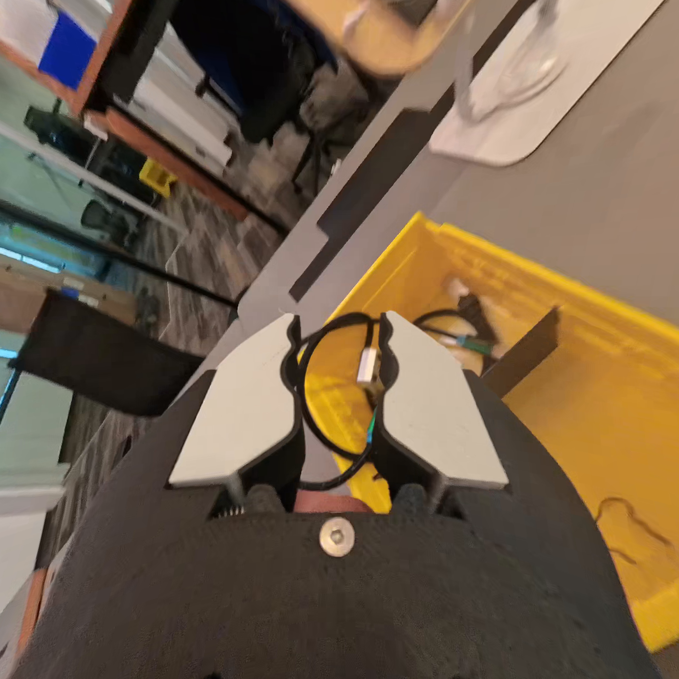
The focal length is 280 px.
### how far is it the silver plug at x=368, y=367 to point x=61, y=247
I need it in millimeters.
That's roughly 6579 mm.

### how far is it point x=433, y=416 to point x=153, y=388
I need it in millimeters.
That's roughly 1141 mm.

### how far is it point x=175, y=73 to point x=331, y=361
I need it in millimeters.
That's roughly 4344 mm.

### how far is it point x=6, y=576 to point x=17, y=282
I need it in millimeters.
That's roughly 3165 mm.

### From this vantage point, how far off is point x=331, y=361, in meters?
Somewhere near 0.341 m.

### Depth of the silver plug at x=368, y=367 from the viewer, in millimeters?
Roughly 253 mm.

